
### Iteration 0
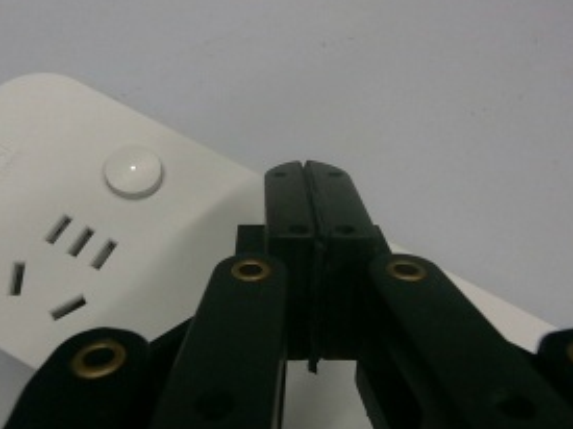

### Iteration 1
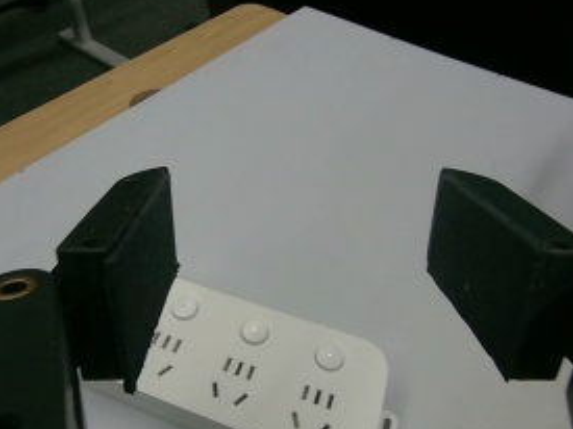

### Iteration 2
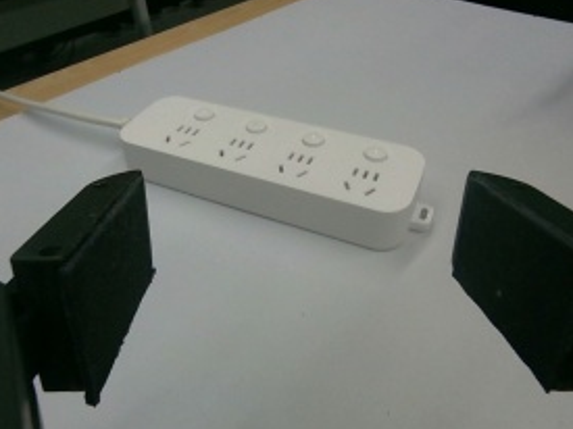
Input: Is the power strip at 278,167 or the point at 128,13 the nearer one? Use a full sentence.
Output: The power strip at 278,167 and the point at 128,13 differ in depth, and the closer of them is the power strip at 278,167.
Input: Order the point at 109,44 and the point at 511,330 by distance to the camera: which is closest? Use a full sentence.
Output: Of the point at 109,44 and the point at 511,330, nearest the camera position is the point at 511,330.
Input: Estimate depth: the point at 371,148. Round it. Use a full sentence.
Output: The camera is separated from the point at 371,148 by 29 cm.
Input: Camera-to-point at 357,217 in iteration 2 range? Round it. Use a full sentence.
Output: The point at 357,217 in iteration 2 is at a depth of 26 cm.
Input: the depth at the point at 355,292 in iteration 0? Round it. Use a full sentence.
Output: The distance between the lens and the point at 355,292 in iteration 0 is 8 cm.
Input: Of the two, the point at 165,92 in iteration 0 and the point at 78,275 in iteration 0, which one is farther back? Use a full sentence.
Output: Of the point at 165,92 in iteration 0 and the point at 78,275 in iteration 0, the one with the larger depth is the point at 165,92 in iteration 0.
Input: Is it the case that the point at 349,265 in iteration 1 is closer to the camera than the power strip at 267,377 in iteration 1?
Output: No
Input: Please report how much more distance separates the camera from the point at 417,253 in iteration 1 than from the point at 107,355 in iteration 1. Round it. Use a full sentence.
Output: The camera's distance to the point at 417,253 in iteration 1 is greater than its distance to the point at 107,355 in iteration 1 by 24 cm.
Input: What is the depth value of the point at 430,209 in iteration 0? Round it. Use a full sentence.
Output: The camera sees the point at 430,209 in iteration 0 at a depth of 17 cm.
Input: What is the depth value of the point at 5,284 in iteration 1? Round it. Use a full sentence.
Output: The point at 5,284 in iteration 1 lies at roughly 7 cm from the camera.
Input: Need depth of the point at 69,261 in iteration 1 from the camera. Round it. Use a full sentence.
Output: The distance from the camera to the point at 69,261 in iteration 1 comes out to 7 cm.
